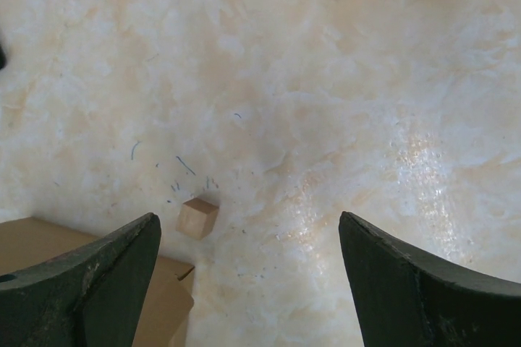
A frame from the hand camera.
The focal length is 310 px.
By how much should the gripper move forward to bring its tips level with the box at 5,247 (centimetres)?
4.4
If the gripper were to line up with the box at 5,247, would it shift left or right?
left
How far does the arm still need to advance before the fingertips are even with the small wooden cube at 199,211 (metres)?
0.062
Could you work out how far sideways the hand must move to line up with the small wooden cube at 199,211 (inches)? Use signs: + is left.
1.7
